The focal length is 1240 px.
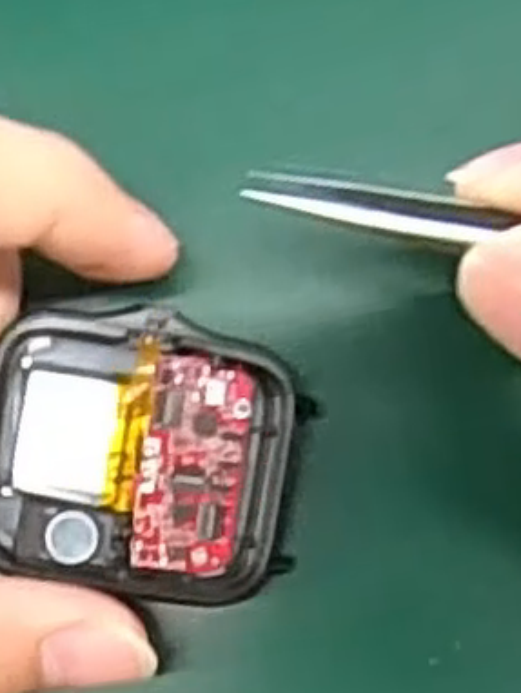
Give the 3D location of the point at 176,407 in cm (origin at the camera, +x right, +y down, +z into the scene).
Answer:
(-1.2, 0.8, 17.5)

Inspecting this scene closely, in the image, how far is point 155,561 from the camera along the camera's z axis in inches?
6.82

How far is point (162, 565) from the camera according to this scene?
6.82 inches

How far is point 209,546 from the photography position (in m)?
0.17

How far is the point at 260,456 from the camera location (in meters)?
0.18

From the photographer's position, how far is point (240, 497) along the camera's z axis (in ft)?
0.58

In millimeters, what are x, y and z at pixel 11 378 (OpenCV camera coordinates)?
(-34, 4, 170)

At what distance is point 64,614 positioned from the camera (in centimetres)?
15.8

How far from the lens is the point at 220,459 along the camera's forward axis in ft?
0.58

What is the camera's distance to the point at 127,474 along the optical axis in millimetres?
173

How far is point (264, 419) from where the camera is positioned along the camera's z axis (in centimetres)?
17.7

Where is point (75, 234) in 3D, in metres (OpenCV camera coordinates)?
(-0.023, -0.014, 0.155)
